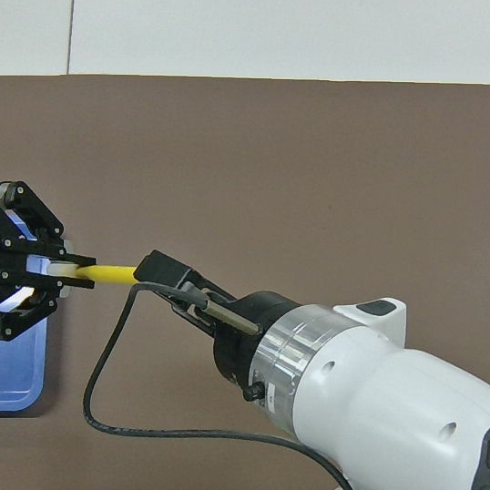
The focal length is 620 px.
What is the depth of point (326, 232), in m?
0.899
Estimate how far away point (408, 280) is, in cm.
89.1
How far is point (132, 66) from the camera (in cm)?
92.7
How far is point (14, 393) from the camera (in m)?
0.848
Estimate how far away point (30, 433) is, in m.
0.849
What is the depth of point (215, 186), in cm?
91.2
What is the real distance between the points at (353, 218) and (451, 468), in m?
0.639
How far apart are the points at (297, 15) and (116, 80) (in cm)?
29.0
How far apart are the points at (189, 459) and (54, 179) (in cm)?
44.5
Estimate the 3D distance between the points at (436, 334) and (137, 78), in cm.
58.0
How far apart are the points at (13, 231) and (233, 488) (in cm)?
46.8
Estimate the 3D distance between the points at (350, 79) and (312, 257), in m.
0.277
